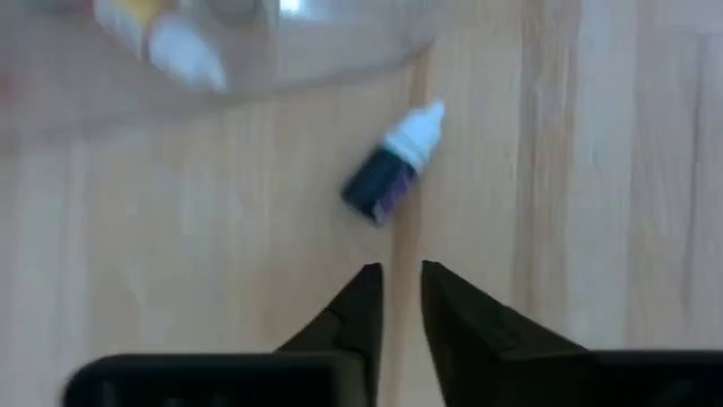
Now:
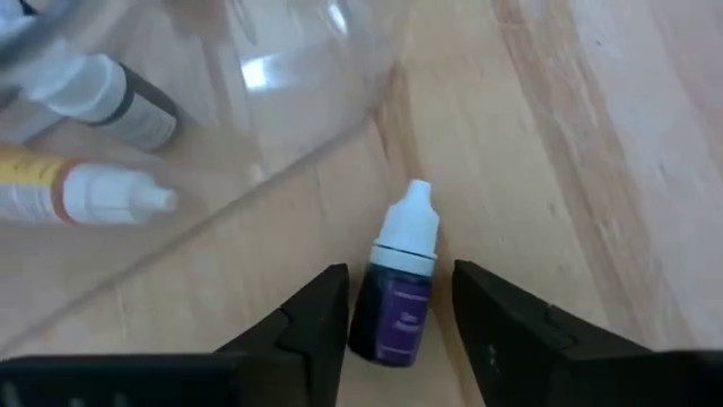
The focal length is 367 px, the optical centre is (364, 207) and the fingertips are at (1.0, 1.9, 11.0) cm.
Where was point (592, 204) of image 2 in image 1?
[537, 158]
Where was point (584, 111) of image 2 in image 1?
[559, 90]
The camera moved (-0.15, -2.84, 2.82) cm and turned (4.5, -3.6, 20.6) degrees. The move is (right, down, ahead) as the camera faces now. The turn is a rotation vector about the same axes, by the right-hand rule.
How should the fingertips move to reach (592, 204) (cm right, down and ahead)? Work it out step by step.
Match in image 1: (537, 158)
Lens distortion: small
Corrected for the turn = (537, 158) rotated by (-4.5, 3.6, -20.6) degrees = (539, 123)
Parallax in y = 123 - 204 = -81 px
Pixels from centre = 123 - 207 = -84 px
Depth = (focal length * move down - pixels from centre * move ahead) / parallax = (367 * (-2.84) - (-84) * 2.82) / (-81) = (-1042.28 - (-236.88)) / (-81) = -805.4 / (-81) = 9.9 cm
Right of the camera = (x - centre x) * depth / focal length = (592 - 364) * 9.9 / 367 = 6.2 cm
Down from the camera = (y - centre y) * depth / focal length = (204 - 207) * 9.9 / 367 = -0.1 cm
From the fingertips = (right, down, depth) - fingertips = (6.2, -0.1, 9.9) - (1.0, 1.9, 11.0) = (5.2, -2.0, -1.1) cm
Between the fingers? no
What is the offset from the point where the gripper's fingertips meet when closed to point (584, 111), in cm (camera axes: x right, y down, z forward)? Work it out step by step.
Match in image 1: (559, 90)
Lens distortion: small
Corrected for the turn = (559, 90) rotated by (-4.5, 3.6, -20.6) degrees = (533, 53)
Parallax in y = 53 - 111 = -58 px
Pixels from centre = 53 - 207 = -154 px
Depth = (focal length * move down - pixels from centre * move ahead) / parallax = (367 * (-2.84) - (-154) * 2.82) / (-58) = (-1042.28 - (-434.28)) / (-58) = -608 / (-58) = 10.5 cm
Right of the camera = (x - centre x) * depth / focal length = (584 - 364) * 10.5 / 367 = 6.3 cm
Down from the camera = (y - centre y) * depth / focal length = (111 - 207) * 10.5 / 367 = -2.7 cm
From the fingertips = (right, down, depth) - fingertips = (6.3, -2.7, 10.5) - (1.0, 1.9, 11.0) = (5.3, -4.6, -0.5) cm
Between the fingers? no
